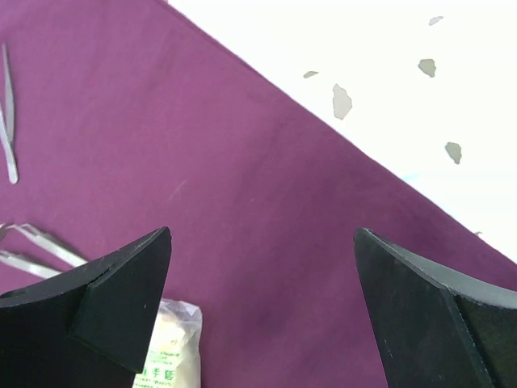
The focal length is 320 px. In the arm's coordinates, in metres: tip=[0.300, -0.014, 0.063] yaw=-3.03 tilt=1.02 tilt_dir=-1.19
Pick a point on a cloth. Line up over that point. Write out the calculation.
Cloth: pixel (148, 129)
Going straight down, the gripper lands at: (293, 234)
Offset right in the image ≈ -0.110 m
Offset up in the image ≈ 0.077 m
Image right, in the arm's axes = (cos(yaw), sin(yaw)) = (cos(-3.03), sin(-3.03)) = (-0.994, -0.111)
Image up, in the arm's axes = (-sin(yaw), cos(yaw)) = (0.111, -0.994)
Move = offset right × image right + offset up × image up = -0.110 × (-0.994, -0.111) + 0.077 × (0.111, -0.994) = (0.118, -0.064) m
Target = tip + move = (0.300, -0.014) + (0.118, -0.064) = (0.418, -0.078) m
Distance to move = √(0.118² + (-0.064)²) = 0.134 m
Already lined up (within 0.02 m)? 0.134 ≥ 0.02, so no
